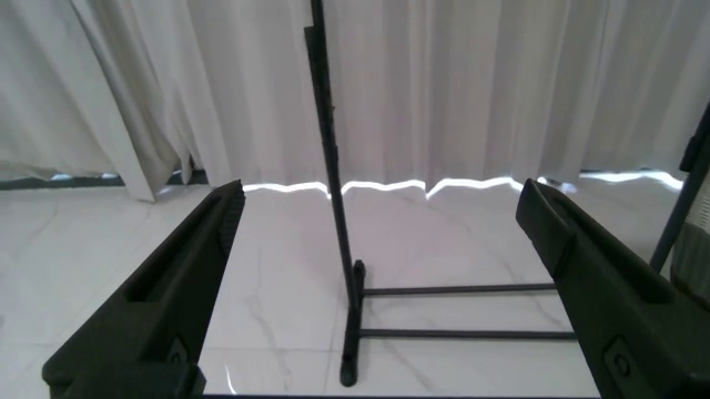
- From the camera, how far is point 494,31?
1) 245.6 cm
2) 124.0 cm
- 2)
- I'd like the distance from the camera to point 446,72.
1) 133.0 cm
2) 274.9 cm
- 1)
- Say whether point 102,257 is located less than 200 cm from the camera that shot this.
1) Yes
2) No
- 1)
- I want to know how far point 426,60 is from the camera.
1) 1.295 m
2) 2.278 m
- 1)
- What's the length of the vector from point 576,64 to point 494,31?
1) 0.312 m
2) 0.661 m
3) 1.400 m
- 1)
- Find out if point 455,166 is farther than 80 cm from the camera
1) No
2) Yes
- 2)
